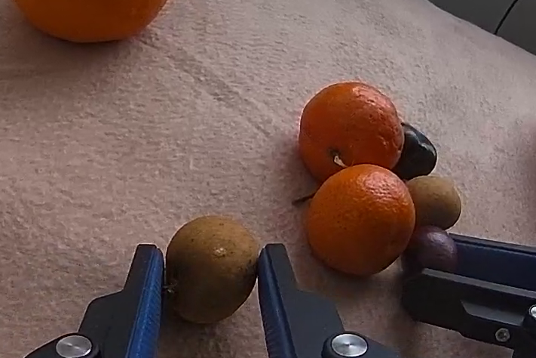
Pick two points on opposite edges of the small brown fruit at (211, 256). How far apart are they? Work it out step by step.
Actual span ≈ 3.0 cm
Opposite edges: (203, 325), (217, 215)
Span in the image = √((217 - 203)² + (325 - 215)²) = 111 px
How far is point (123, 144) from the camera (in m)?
0.160
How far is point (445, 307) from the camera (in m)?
0.128
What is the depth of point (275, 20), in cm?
24.0
